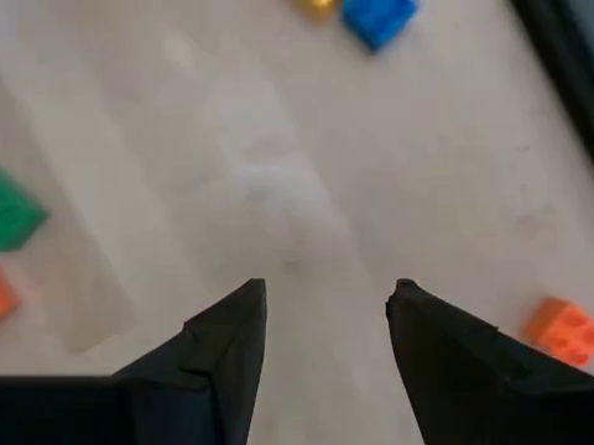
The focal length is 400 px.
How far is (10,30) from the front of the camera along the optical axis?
239 mm

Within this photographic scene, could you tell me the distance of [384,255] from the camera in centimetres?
25.2

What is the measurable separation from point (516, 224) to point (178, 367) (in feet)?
0.83

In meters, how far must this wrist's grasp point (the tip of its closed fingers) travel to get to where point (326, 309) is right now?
0.14

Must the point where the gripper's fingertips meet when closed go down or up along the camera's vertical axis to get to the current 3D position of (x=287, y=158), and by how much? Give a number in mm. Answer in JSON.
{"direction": "up", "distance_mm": 59}

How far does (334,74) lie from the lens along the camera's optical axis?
9.84 inches

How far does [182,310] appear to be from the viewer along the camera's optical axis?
245mm

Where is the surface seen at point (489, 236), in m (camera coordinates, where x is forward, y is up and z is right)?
(0.255, -0.009, 0.122)

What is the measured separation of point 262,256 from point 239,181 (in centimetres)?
4.9

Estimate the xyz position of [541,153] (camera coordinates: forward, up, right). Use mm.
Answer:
(257, 44, 156)

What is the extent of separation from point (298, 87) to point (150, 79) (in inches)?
3.58

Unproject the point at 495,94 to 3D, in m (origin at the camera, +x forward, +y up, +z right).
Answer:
(0.255, 0.081, 0.126)

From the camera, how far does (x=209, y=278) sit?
24.6cm

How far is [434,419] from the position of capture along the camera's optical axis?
0.265 feet

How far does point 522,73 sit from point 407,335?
236mm

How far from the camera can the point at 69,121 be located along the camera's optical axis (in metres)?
0.24

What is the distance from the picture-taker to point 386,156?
0.826 ft

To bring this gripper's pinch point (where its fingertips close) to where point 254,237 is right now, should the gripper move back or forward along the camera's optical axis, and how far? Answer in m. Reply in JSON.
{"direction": "forward", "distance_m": 0.138}

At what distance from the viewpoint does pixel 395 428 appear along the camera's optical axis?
252mm

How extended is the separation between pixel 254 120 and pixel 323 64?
5.5 centimetres

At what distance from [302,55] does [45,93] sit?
0.16 m

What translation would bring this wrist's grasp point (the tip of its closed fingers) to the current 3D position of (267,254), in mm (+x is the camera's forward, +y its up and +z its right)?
(139, 0, -27)
